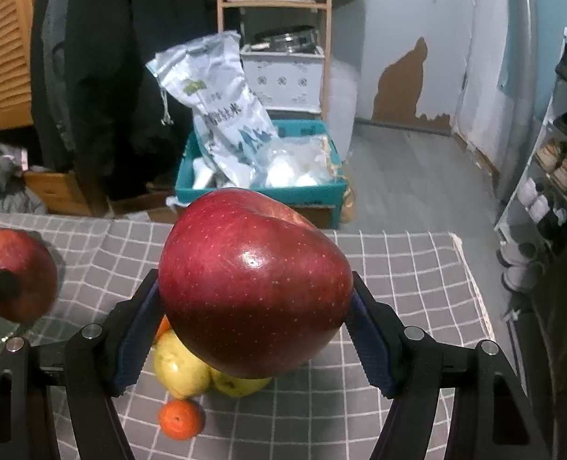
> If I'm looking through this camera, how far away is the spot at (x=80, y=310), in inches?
around 12.0 in
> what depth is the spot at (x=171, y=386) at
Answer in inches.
around 9.5 in
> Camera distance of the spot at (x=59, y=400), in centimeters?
around 21.5 cm
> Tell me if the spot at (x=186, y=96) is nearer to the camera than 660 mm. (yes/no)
yes
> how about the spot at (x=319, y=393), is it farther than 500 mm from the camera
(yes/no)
no
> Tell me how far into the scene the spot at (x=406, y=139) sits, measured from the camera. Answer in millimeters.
around 1499 mm
